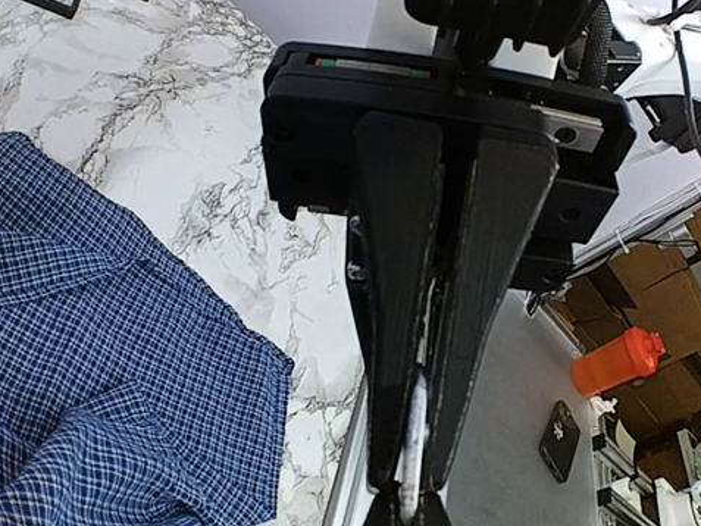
### At what distance from the camera does the shirt located at 71,391 appear in cm?
26.6 cm, roughly.

### At what distance from the camera does the point at 347,135 appear in cm?
12.0 cm, roughly.

### At what distance from the camera does the point at 620,268 appear in cm?
203.3 cm, roughly.

### At what distance from the camera does the point at 634,476 appear in cm?
76.6 cm, roughly.

### At what distance from the camera does the point at 678,132 appear in cm?
36.6 cm, roughly.

